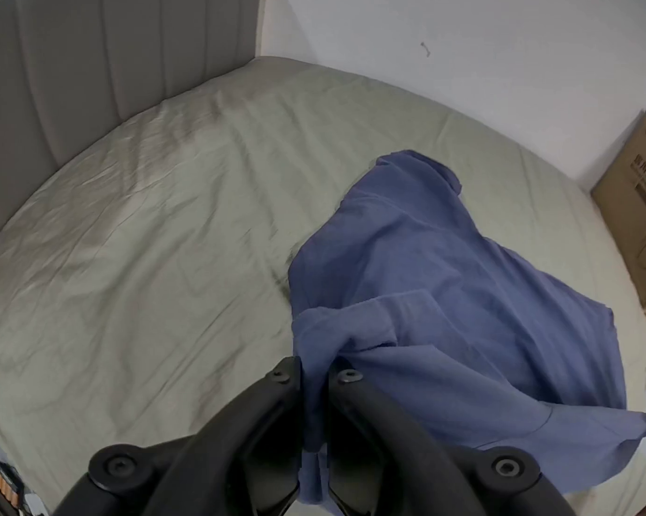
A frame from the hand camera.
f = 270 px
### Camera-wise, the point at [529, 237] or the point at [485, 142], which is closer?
The point at [529, 237]

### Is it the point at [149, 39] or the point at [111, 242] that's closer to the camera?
The point at [111, 242]

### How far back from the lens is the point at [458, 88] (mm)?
708 mm

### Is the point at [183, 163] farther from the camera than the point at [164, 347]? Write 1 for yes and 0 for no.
1

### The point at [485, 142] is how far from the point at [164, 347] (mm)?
845 mm

